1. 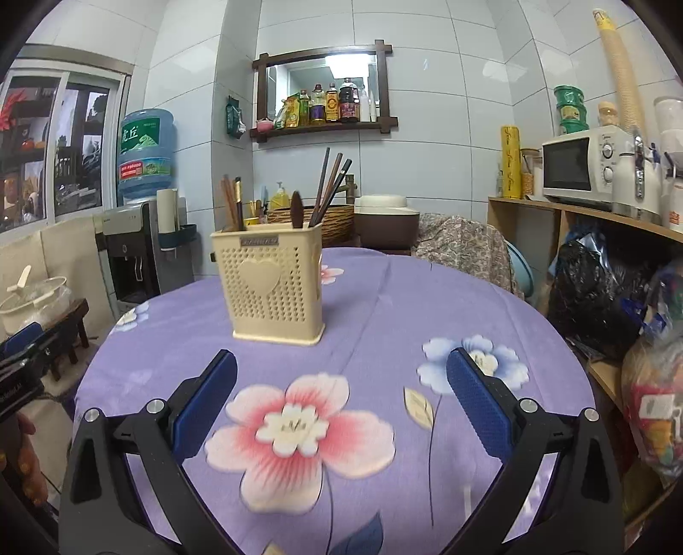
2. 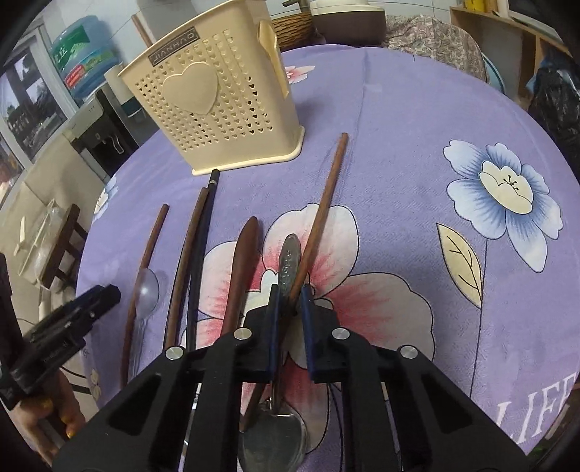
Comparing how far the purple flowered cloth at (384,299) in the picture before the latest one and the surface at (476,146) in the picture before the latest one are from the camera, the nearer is the purple flowered cloth at (384,299) in the picture before the latest one.
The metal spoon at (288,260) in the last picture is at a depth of 5.6 inches.
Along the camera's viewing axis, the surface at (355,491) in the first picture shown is 5.6 inches out.
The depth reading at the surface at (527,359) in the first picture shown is 10.4 inches.
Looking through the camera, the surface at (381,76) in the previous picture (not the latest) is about 41.6 inches away.
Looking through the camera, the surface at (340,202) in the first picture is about 51.2 inches away.
